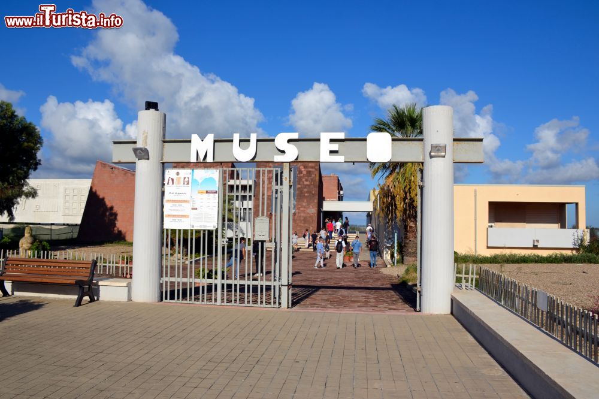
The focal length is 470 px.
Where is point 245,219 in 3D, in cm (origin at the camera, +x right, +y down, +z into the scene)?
(-110, 41, 964)

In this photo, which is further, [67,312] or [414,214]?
[414,214]

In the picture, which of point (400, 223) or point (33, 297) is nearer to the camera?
point (33, 297)

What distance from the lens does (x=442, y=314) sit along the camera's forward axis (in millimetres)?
9320

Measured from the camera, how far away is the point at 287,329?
26.1 ft

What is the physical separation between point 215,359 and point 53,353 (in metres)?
2.28

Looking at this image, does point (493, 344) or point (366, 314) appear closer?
point (493, 344)

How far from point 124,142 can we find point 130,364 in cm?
594

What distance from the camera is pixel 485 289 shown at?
30.8 ft

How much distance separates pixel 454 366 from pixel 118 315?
6.20 metres

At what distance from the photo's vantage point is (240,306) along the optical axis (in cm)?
995

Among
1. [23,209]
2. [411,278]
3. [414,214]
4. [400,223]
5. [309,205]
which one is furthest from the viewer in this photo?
[23,209]

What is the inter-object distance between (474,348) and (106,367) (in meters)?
5.09

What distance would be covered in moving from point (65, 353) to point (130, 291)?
3.99 metres

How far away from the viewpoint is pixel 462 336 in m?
7.61

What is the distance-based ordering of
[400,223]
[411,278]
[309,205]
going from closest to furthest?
[411,278], [400,223], [309,205]

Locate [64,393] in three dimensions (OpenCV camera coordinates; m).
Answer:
(-2.49, 2.07, 4.99)

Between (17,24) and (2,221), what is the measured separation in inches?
2155

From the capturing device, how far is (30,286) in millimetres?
10914

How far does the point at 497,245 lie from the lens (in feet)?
79.0

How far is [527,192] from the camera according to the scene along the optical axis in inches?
977

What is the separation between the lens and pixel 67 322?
27.4 ft

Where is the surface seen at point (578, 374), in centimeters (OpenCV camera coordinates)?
(264, 166, 445)
